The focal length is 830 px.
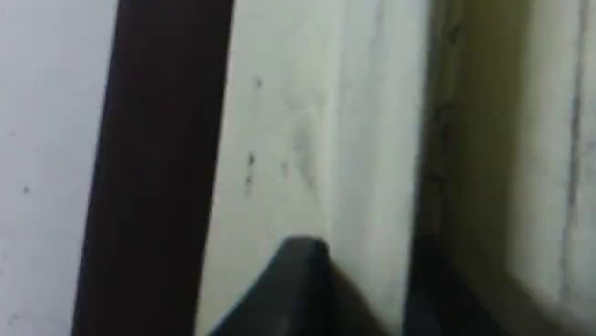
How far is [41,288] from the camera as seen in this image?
0.563ft

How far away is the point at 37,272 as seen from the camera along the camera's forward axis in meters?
0.17

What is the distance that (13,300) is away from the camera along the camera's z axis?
0.17 meters

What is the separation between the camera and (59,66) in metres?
0.15

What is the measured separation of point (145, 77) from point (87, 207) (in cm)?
2.8

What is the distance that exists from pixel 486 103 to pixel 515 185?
0.045 ft

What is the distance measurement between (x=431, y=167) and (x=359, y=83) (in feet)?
0.08

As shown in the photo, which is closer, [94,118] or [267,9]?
[267,9]

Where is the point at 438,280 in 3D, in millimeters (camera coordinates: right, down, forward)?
(17, 14, 100)

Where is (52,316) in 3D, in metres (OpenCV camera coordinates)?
(-0.049, 0.029, 0.173)

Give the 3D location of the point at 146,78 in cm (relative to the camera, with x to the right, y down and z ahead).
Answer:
(-2.8, -1.6, 15.1)

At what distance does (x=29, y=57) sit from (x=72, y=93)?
0.033ft

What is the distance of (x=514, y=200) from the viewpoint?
0.411ft

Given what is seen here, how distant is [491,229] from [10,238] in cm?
9.6

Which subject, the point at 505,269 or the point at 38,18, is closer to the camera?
the point at 505,269

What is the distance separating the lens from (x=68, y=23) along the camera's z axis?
0.15 metres

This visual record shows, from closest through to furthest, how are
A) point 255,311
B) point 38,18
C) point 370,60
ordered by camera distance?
point 255,311 → point 370,60 → point 38,18

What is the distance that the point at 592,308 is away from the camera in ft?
0.39

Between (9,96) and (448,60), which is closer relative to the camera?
(448,60)

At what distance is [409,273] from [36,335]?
101 millimetres

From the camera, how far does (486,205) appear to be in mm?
128

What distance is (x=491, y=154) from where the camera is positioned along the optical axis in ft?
0.42

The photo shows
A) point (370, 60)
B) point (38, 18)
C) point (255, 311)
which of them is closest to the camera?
point (255, 311)
